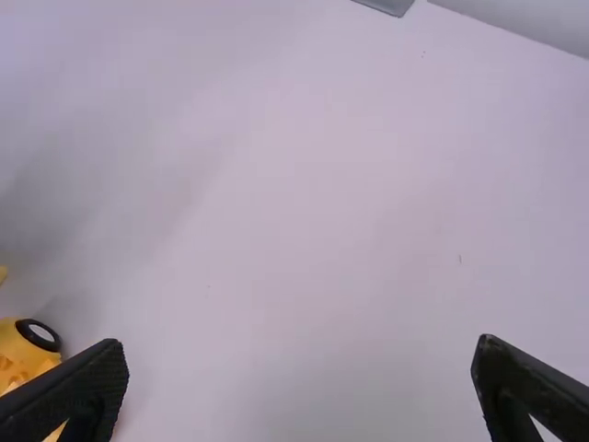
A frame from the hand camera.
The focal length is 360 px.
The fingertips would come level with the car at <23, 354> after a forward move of 7cm.
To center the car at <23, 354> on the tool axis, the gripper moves 15cm to the left and 8cm down.
